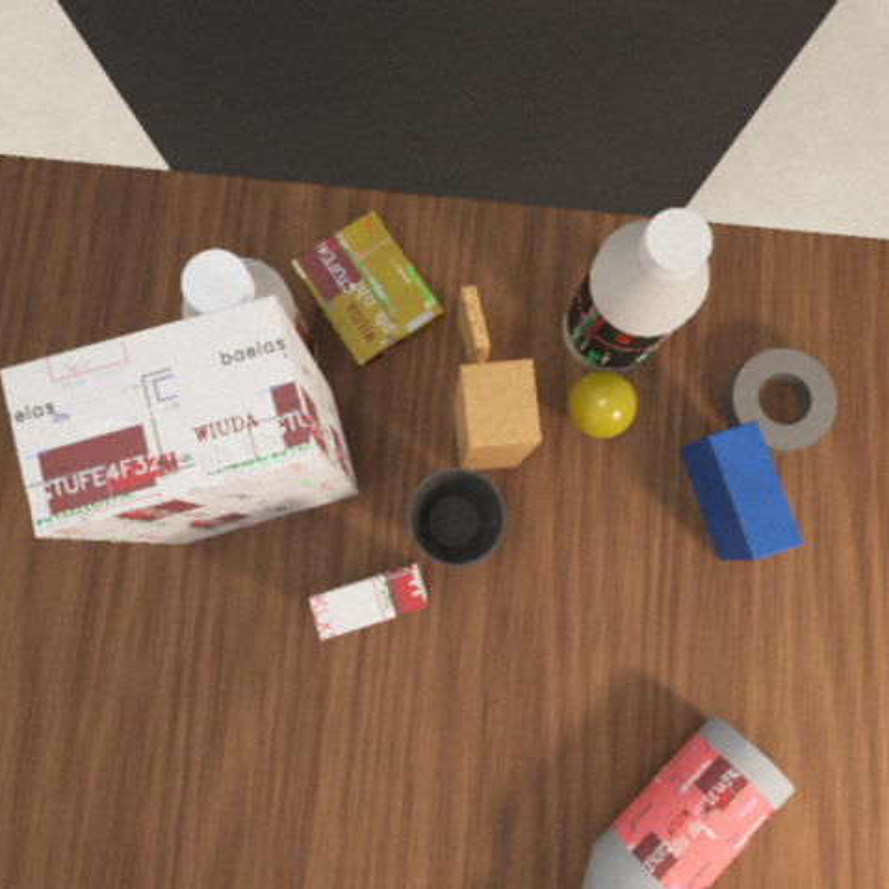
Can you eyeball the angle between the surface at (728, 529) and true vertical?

0°

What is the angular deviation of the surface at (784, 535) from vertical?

90°

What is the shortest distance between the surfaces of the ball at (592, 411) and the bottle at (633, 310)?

0.5 centimetres

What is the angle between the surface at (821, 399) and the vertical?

88°

